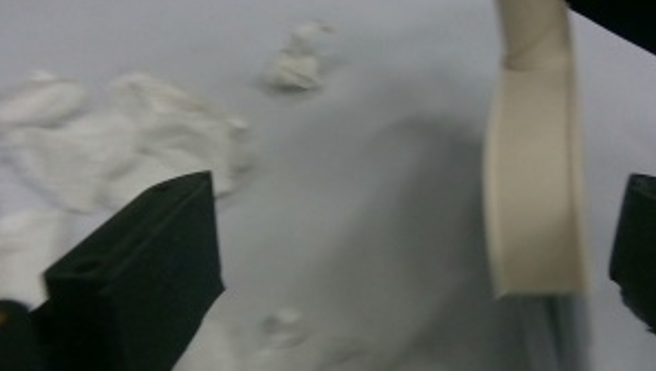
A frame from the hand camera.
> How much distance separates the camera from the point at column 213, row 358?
about 162 millimeters
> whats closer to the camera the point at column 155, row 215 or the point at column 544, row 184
the point at column 155, row 215
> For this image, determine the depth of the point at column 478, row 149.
about 253 millimeters
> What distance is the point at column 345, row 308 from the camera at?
about 180 millimeters
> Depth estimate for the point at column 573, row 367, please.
about 176 millimeters
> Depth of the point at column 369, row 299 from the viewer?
about 185 millimeters
